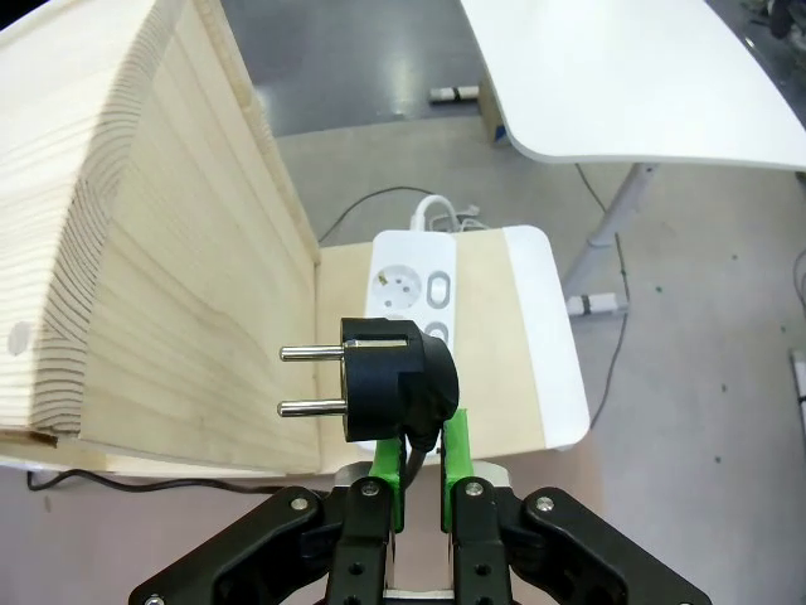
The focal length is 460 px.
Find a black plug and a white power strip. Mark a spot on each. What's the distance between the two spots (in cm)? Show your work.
Black plug: pixel (398, 371), depth ≈ 11.8 cm
White power strip: pixel (412, 267), depth ≈ 35.9 cm
Gap across the image ≈ 5.2 cm
Depth gap = 35.9 - 11.8 = 24.1 cm
Straight-line distance = √(gap across the image² + depth gap²) = √(5.2² + 24.1²) = 24.7 cm
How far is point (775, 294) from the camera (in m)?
1.364
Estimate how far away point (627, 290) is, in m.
1.384
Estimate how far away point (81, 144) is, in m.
0.095
